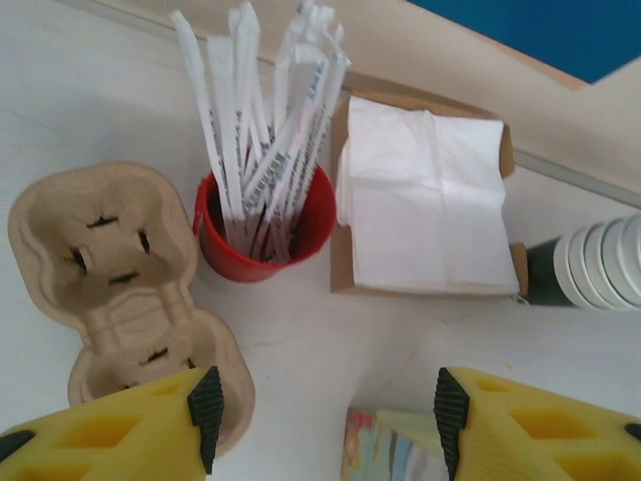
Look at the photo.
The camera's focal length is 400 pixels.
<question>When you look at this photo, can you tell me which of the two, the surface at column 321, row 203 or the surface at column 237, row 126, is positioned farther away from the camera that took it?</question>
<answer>the surface at column 321, row 203</answer>
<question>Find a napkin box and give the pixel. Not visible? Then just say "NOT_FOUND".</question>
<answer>column 426, row 200</answer>
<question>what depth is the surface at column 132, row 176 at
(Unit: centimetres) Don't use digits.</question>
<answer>twenty-eight centimetres</answer>
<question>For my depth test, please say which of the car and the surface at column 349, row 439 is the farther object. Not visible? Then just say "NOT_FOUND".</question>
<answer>NOT_FOUND</answer>
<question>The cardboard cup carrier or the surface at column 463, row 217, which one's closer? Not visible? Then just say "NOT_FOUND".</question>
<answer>the cardboard cup carrier</answer>
